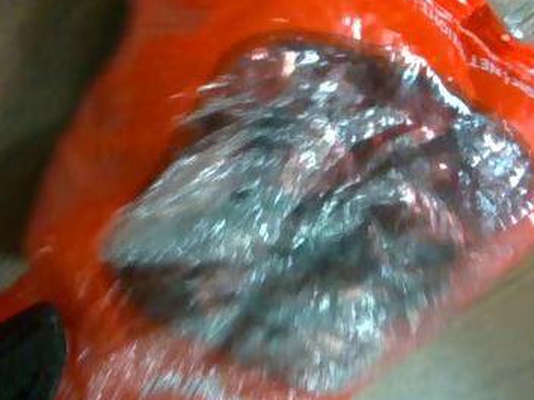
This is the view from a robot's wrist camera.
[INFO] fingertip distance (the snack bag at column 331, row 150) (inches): 1.5
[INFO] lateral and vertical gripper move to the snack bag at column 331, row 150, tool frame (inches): 0.3 right, then 1.0 up
